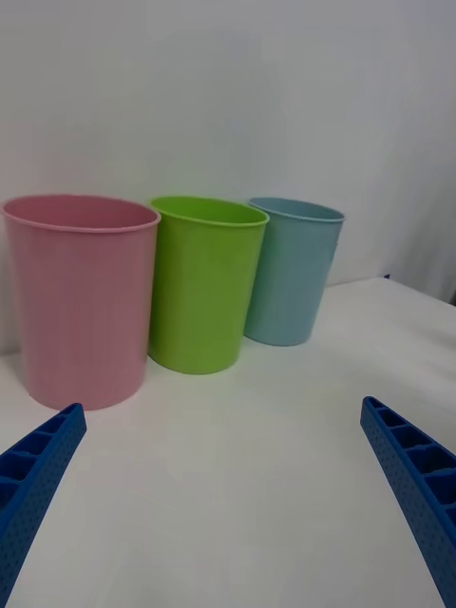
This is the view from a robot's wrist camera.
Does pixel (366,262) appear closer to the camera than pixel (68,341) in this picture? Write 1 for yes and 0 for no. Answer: 0
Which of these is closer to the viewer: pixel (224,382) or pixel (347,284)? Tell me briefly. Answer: Pixel (224,382) is nearer.
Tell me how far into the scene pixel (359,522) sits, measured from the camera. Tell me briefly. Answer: The depth is 14.0 inches.
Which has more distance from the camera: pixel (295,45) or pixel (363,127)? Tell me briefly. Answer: Pixel (363,127), I'd say.
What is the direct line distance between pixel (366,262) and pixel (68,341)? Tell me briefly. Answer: Estimated: 32.5 inches.
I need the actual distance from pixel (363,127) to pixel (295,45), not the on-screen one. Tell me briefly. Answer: 10.1 inches or so.
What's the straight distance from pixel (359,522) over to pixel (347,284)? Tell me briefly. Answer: It's about 27.5 inches.
